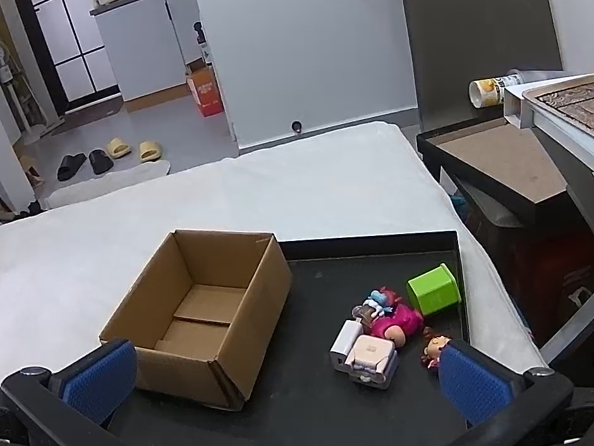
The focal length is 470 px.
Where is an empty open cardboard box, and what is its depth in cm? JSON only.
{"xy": [204, 310], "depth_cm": 62.0}
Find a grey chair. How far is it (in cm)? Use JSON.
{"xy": [474, 21], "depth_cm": 94.6}
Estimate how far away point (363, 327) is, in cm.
53.8
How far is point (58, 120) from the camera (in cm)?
335.8
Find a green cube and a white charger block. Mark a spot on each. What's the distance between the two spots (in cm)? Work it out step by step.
Green cube: pixel (431, 288), depth ≈ 51.1 cm
White charger block: pixel (346, 343), depth ≈ 49.8 cm
Offset across the image ≈ 11.3 cm
Depth offset = 51.1 - 49.8 = 1.3 cm
Distance = √(offset across the image² + depth offset²) = √(11.3² + 1.3²) = 11.4 cm
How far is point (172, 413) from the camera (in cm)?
50.7
